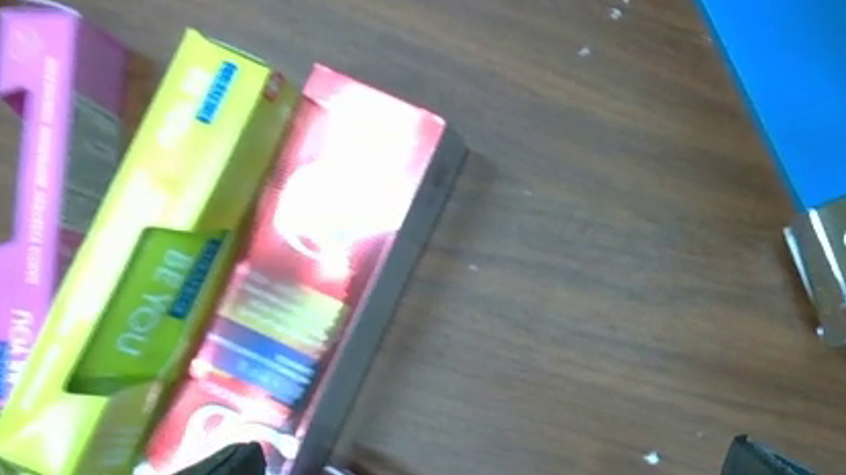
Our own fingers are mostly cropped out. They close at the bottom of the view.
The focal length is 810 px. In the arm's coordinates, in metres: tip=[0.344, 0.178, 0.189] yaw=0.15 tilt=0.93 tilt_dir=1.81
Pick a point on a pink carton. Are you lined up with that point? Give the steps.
Pink carton: at (60, 70)
Going straight down, the gripper lands at: (546, 421)
Gap right in the picture ≈ -0.186 m
Gap up in the picture ≈ 0.136 m
Picture right, in the arm's axes = (cos(yaw), sin(yaw)) = (cos(0.15), sin(0.15)) = (0.989, 0.149)
Picture up, in the arm's axes = (-sin(yaw), cos(yaw)) = (-0.149, 0.989)
Move = gap right × picture right + gap up × picture up = -0.186 × (0.989, 0.149) + 0.136 × (-0.149, 0.989) = (-0.204, 0.107) m
New position = tip + move = (0.344, 0.178) + (-0.204, 0.107) = (0.140, 0.285) m
Distance to move = √((-0.204)² + 0.107²) = 0.230 m
Lined up (within 0.02 m)? 0.230 ≥ 0.02, so no
